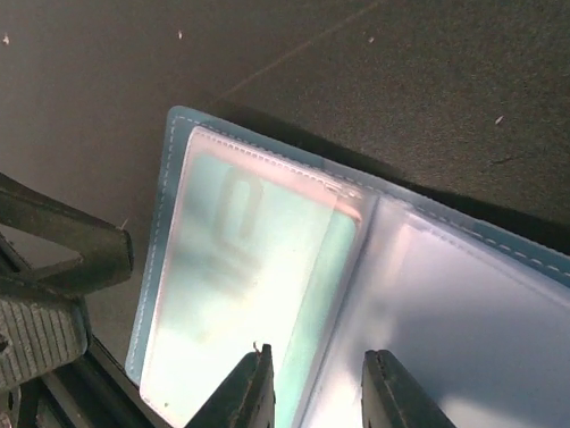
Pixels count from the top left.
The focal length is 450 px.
distance camera point (421, 78)
In mm, please.
Answer:
around 102mm
Relative to the camera, is point (73, 114) farther off than point (524, 22)? Reply YES or NO.
Answer:
YES
Tell me the distance between the camera and point (225, 273). In mm, please.
Answer:
around 127mm
Of point (142, 233) and point (260, 359), which lies nearer to the camera?
Answer:
point (260, 359)
how far away is point (336, 76) from the camera in this shot
In mm, please.
Answer:
around 117mm
How far is point (524, 22) to point (73, 114), in mm?
Answer:
around 191mm
